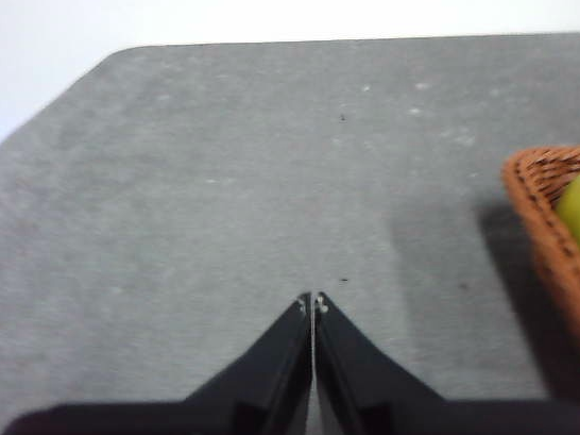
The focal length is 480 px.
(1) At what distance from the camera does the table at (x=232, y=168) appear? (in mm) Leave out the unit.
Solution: 431
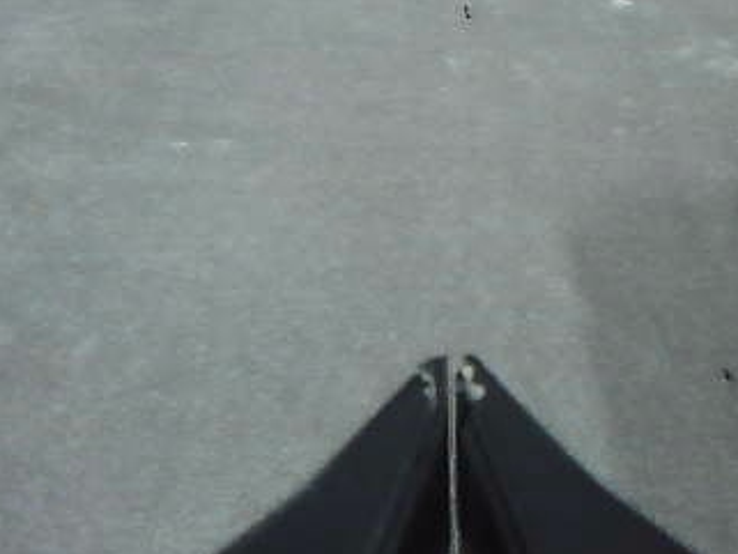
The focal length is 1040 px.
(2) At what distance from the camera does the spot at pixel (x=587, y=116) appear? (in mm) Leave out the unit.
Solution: 420
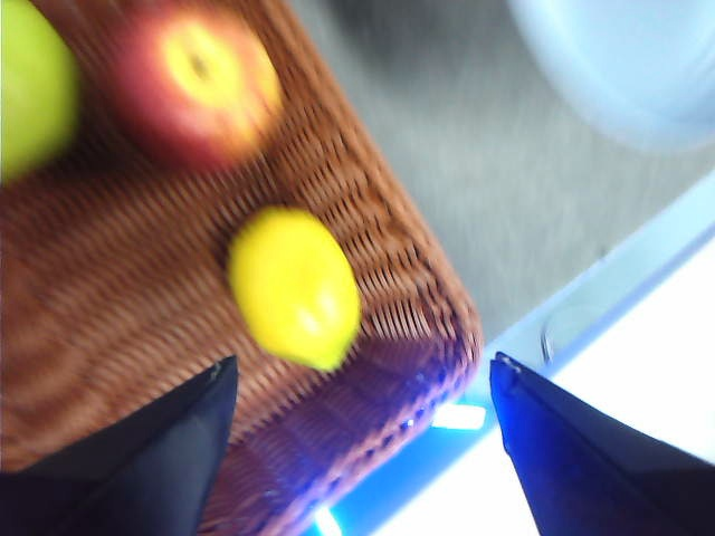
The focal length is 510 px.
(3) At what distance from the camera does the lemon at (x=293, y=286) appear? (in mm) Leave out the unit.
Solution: 224
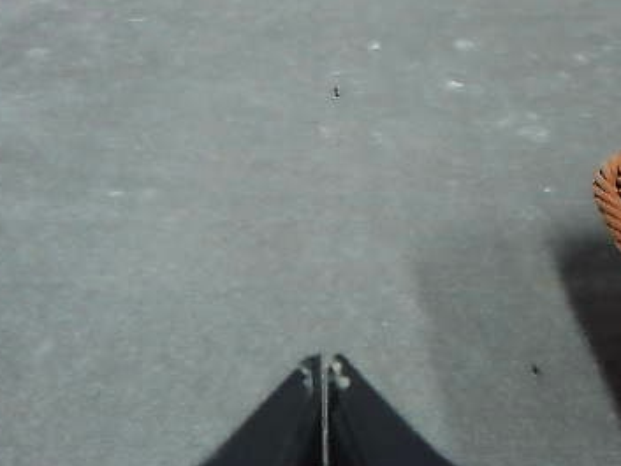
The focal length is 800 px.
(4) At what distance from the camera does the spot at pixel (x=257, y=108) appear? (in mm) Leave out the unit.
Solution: 495
